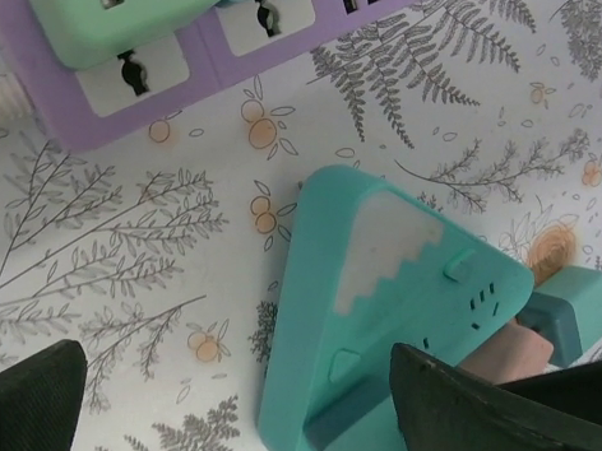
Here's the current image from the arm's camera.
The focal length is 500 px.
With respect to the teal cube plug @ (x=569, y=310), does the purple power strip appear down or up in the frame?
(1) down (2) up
(2)
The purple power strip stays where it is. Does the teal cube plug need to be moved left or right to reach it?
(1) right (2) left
(2)
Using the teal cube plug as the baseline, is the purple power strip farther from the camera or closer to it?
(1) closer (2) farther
(1)
